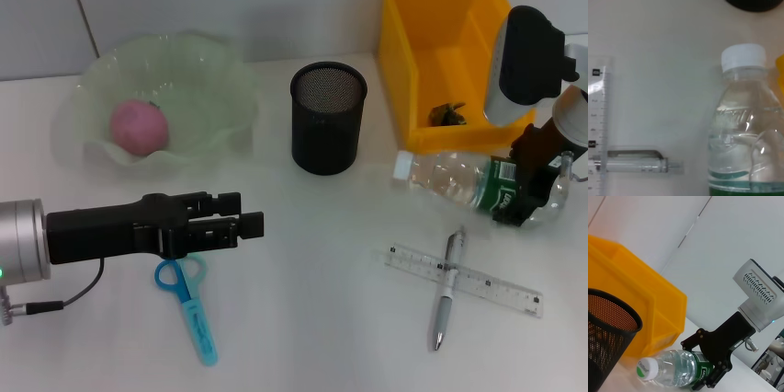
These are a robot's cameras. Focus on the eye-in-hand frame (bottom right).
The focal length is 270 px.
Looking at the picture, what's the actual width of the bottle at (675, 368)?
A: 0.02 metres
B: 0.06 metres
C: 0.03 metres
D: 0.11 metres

B

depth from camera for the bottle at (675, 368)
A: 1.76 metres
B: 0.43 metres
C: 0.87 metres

B

